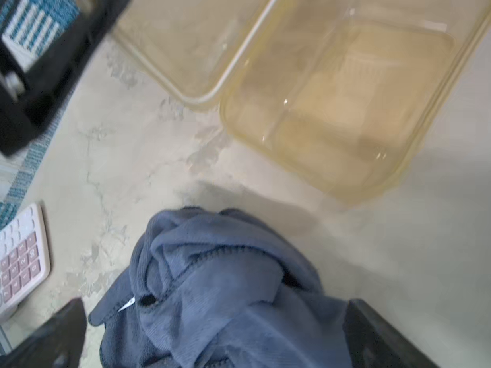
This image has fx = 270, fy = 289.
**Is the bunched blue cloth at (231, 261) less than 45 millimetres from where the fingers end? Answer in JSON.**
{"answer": false}

